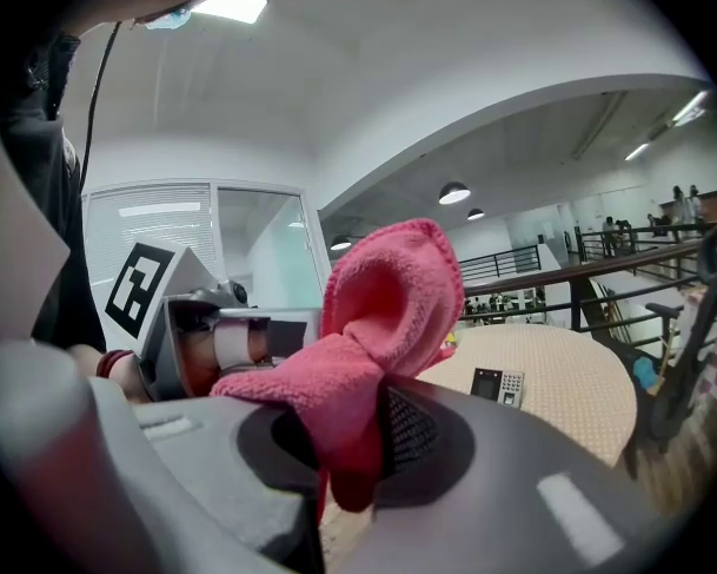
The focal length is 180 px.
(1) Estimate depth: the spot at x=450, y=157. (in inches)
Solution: The camera is 130.3 inches from the spot at x=450, y=157.
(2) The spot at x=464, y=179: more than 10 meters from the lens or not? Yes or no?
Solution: No.
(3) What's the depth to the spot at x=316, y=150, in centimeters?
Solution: The depth is 194.4 centimeters.
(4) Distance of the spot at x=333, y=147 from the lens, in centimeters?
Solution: Somewhere near 173.3 centimeters.
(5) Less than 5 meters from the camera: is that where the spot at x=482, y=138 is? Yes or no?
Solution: Yes.
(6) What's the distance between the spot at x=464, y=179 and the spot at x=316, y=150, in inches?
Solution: Around 181.3 inches.
